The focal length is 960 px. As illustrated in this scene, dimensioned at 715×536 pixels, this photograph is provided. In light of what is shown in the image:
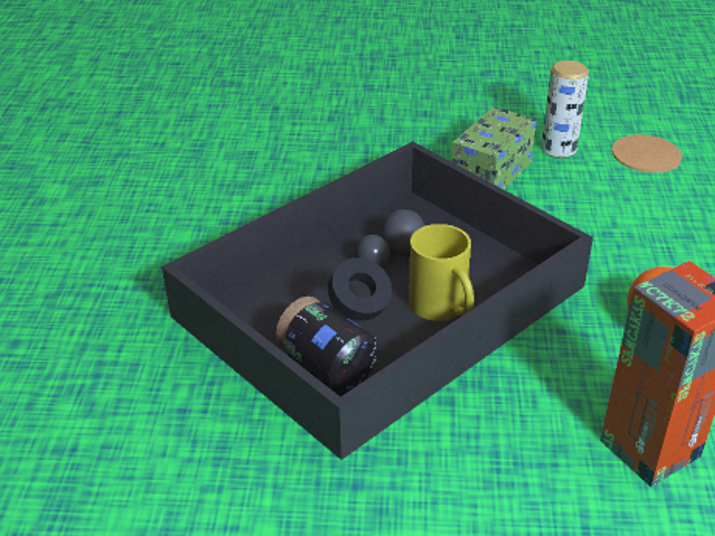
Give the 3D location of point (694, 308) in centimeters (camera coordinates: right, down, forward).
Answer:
(29.1, 3.5, 82.4)

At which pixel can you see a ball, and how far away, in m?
(372, 249), 1.170 m

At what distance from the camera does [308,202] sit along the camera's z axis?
1.196m

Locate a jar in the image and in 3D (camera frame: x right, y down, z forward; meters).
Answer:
(327, 342), at (-0.031, 0.077, 1.000)

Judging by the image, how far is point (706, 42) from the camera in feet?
5.603

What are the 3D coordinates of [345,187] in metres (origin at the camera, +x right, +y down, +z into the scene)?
(-0.015, -0.103, 1.231)

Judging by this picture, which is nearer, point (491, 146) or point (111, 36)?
point (491, 146)

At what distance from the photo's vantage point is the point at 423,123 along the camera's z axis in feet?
4.880

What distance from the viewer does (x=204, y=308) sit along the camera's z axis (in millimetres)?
1051

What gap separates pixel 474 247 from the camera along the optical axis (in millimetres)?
1231

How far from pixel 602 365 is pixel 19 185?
0.830 m

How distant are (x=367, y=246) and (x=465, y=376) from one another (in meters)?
0.217

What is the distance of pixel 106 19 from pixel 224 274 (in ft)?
2.790

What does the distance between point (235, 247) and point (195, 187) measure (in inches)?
9.52

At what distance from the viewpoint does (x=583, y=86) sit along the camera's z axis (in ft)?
4.382

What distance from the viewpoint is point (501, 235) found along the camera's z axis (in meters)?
1.231

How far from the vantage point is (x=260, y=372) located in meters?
1.014
